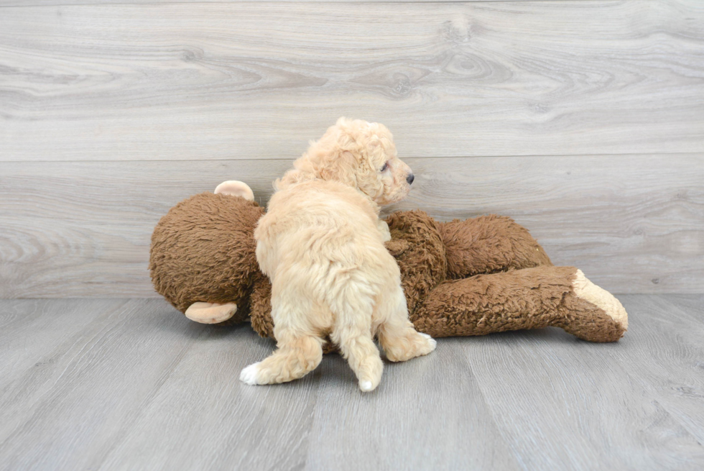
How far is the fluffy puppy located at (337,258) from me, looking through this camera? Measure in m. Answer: 0.605 meters
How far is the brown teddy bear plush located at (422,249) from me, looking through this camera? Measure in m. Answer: 0.730 meters
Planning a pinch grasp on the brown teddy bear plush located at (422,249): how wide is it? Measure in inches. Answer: 6.6 inches
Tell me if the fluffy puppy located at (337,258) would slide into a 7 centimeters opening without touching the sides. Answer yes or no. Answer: no
